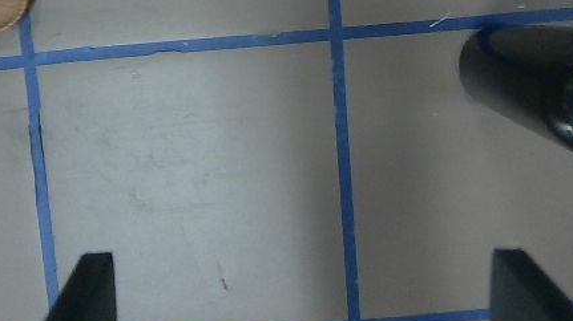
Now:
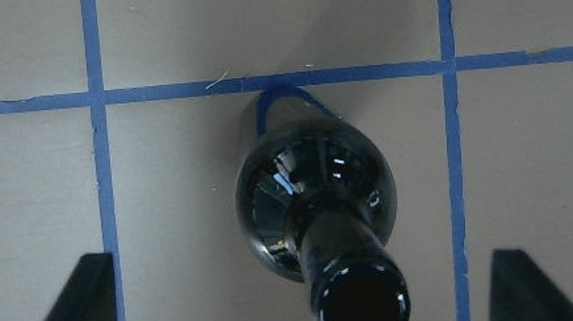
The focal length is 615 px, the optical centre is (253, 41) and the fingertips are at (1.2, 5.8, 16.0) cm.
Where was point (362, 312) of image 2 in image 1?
out of view
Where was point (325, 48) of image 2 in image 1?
out of view
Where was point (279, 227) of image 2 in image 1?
out of view
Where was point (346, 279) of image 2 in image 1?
out of view
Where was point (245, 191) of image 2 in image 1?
[547, 92]
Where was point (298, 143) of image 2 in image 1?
out of view
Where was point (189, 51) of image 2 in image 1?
out of view
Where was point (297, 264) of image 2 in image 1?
out of view
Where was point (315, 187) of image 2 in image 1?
out of view
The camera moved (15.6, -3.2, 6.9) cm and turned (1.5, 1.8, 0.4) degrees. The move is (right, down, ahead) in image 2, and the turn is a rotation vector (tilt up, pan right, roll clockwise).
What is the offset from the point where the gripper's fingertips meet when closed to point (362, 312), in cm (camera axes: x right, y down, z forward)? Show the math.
Same point in image 1: out of view, so can't triangulate
Depth ≈ 17.7 cm
Right of the camera = (x - centre x) × depth / focal length = (362 - 253) × 17.7 / 615 = 3.1 cm
Down from the camera = (y - centre y) × depth / focal length = (312 - 41) × 17.7 / 615 = 7.8 cm
From the fingertips = (right, down, depth) - fingertips = (3.1, 7.8, 17.7) - (1.2, 5.8, 16.0) = (1.9, 2.0, 1.7) cm
Between the fingers? no
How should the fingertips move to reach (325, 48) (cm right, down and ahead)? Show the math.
Same point in image 1: out of view, so can't triangulate
Depth ≈ 42.1 cm
Right of the camera = (x - centre x) × depth / focal length = (325 - 253) × 42.1 / 615 = 4.9 cm
Down from the camera = (y - centre y) × depth / focal length = (48 - 41) × 42.1 / 615 = 0.5 cm
From the fingertips = (right, down, depth) - fingertips = (4.9, 0.5, 42.1) - (1.2, 5.8, 16.0) = (3.7, -5.3, 26.1) cm
Between the fingers? no
